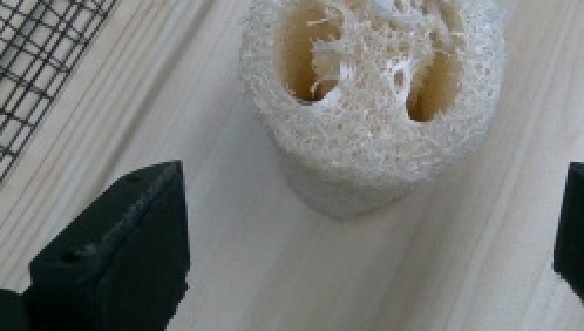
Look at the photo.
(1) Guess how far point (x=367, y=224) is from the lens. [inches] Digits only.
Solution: 7
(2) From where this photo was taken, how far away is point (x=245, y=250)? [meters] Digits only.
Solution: 0.19
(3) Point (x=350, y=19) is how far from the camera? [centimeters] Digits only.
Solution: 12
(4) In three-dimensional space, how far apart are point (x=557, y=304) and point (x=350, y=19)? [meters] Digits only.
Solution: 0.12
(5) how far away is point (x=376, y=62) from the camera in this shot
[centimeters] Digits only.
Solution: 12
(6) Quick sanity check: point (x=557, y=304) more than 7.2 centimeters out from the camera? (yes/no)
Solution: yes
